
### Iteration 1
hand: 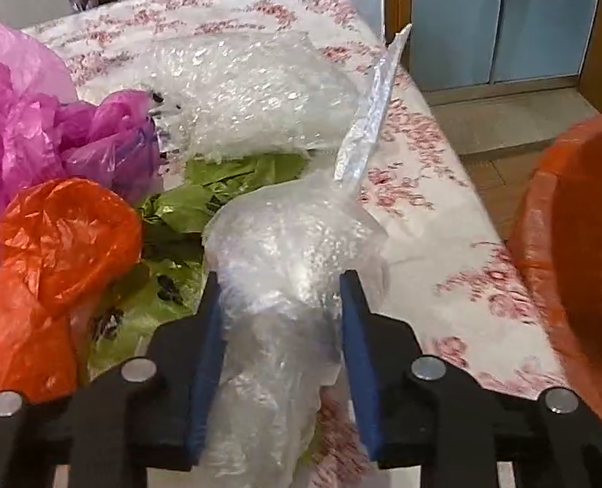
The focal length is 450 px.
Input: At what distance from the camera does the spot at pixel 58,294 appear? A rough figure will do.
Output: 138 mm or so.
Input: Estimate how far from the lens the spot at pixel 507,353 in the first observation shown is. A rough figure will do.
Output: Looks like 152 mm.
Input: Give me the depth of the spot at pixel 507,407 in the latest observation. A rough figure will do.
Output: I'd estimate 77 mm.

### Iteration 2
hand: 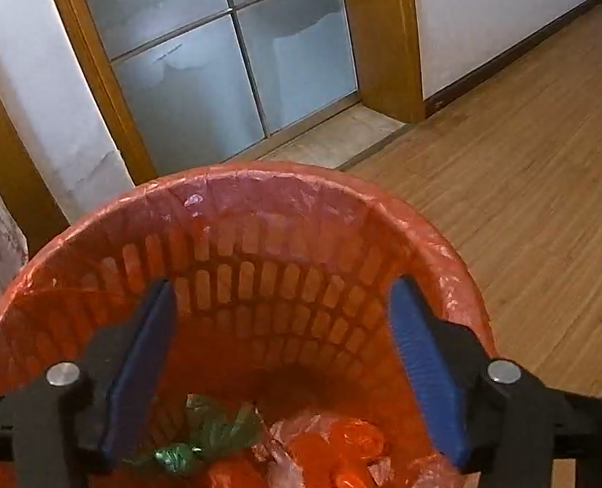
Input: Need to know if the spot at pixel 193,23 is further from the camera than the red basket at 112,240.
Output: yes
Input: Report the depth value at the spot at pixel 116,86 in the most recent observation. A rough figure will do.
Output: Its depth is about 912 mm.
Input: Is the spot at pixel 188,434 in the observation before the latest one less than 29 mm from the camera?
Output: no
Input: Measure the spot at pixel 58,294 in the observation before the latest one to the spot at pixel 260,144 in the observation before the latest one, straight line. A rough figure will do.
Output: Straight line: 114 mm.
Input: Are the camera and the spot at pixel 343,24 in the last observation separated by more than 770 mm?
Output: yes
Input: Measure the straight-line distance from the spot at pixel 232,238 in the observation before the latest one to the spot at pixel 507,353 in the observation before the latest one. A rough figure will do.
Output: Around 109 mm.
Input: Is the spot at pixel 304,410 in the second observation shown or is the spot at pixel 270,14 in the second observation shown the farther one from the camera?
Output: The spot at pixel 270,14 in the second observation shown, by depth.
